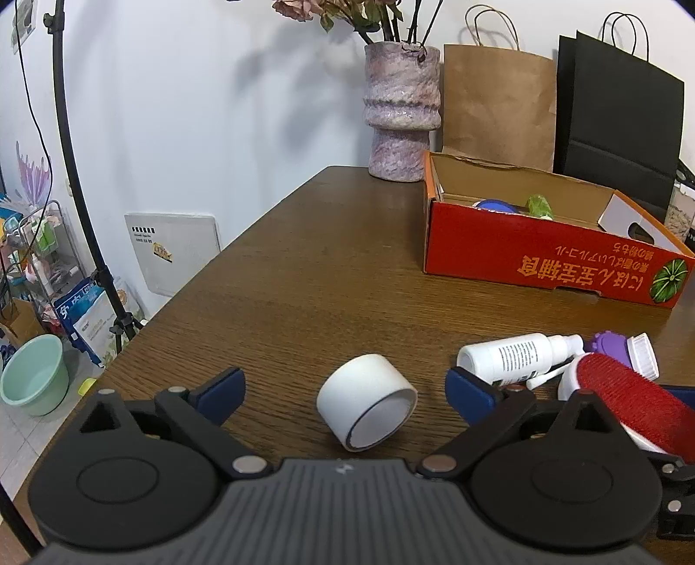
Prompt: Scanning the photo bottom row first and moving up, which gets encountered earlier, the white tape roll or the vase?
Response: the white tape roll

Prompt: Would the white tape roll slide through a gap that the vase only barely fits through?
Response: yes

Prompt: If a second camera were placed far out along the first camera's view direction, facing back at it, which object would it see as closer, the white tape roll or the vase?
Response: the vase

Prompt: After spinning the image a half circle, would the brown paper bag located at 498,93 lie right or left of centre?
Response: left

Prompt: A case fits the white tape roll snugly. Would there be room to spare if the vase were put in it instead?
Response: no

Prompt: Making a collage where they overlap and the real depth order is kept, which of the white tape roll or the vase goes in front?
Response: the white tape roll

